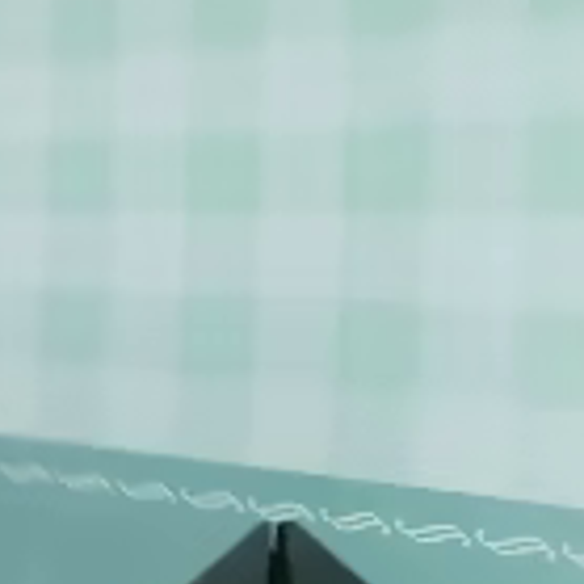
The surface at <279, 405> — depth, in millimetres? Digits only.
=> 453
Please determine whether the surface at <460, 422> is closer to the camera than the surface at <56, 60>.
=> yes
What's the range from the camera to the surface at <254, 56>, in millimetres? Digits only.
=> 466
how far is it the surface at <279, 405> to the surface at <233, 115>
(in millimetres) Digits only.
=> 140
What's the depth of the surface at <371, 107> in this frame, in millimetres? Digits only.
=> 442
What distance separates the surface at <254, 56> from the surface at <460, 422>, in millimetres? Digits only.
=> 197
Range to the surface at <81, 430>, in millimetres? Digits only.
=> 492
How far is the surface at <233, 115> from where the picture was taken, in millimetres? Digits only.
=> 467
